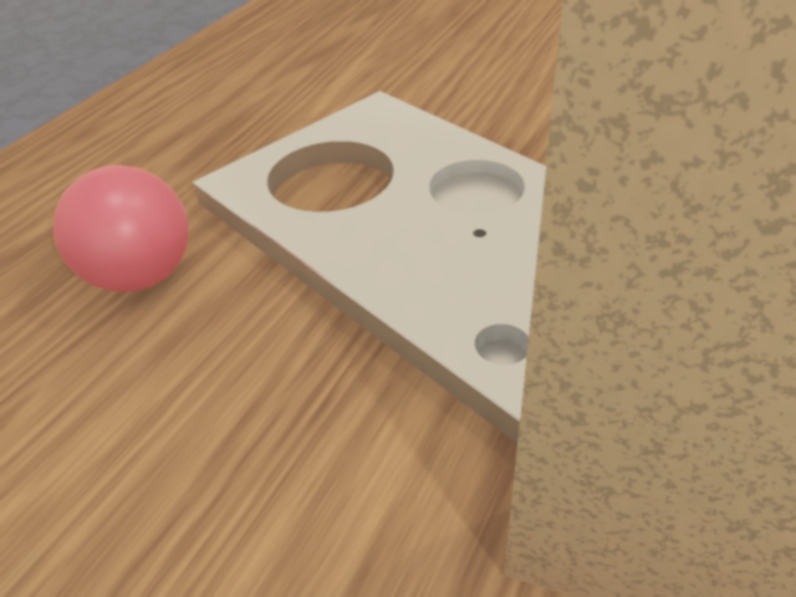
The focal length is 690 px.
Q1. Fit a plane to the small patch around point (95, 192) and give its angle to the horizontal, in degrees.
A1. 19

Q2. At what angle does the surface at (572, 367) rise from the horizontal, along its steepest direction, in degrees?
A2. 90

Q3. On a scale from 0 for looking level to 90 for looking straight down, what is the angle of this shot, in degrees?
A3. 43

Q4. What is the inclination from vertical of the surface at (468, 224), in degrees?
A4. 89

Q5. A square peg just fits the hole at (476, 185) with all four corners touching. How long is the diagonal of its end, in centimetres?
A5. 4

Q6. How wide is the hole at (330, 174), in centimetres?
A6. 5

